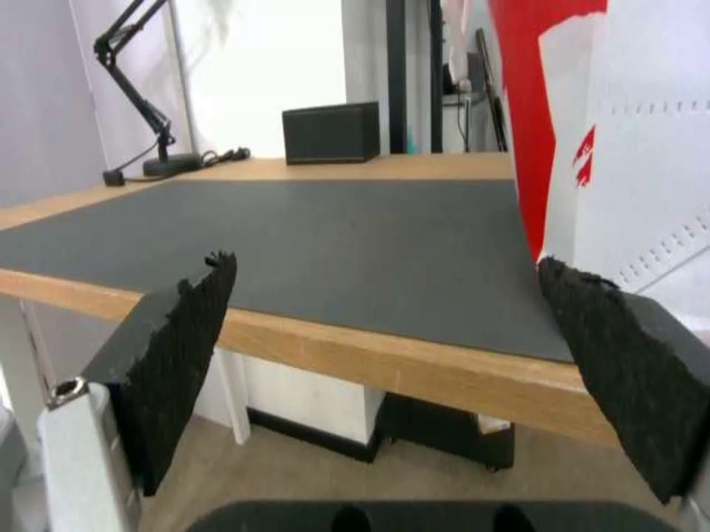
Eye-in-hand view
[request] What's the camera depth reading for the black box at (331, 134), in inches? Answer in JSON.
[reply] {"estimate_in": 32.2}
[request] Which is nearest the camera out of the surface at (417, 284) and the surface at (430, 435)? Answer in JSON.
[reply] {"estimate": "surface at (417, 284)"}
[request] How far is it from the surface at (603, 471) over to the surface at (20, 124), in inches? Answer in JSON.
[reply] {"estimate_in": 73.8}
[request] Depth reading at the surface at (20, 124), in inches? Answer in JSON.
[reply] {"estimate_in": 40.2}
[request] I want to know how far the surface at (129, 120) is from the camera. Give it in inches. Answer in JSON.
[reply] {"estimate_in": 47.4}
